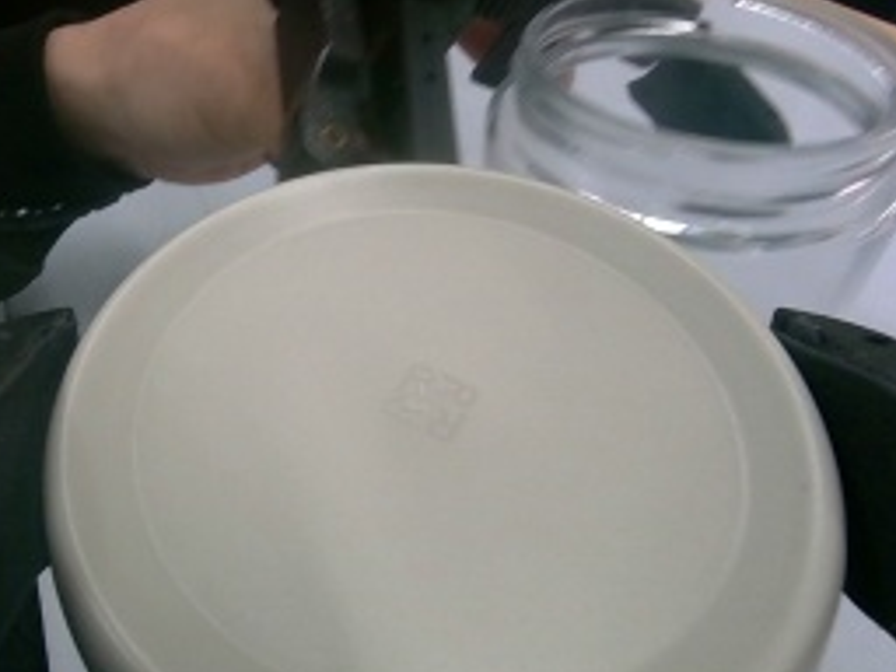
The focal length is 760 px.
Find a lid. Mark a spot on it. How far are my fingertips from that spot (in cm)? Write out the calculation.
Where the fingertips would meet: at (408, 359), depth ≈ 11.2 cm
Lid: at (446, 449), depth ≈ 7.5 cm
Forward = object depth - fingertip depth = 7.5 - 11.2 = -3.7 cm
Right of the fingertips ≈ 0.1 cm
Down from the fingertips ≈ 0.6 cm
Straight-line distance = √(forward² + right² + down²) = √((-3.7)² + 0.1² + 0.6²) = 3.7 cm
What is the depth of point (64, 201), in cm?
25.4
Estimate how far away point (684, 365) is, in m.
0.081
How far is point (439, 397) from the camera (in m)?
0.079
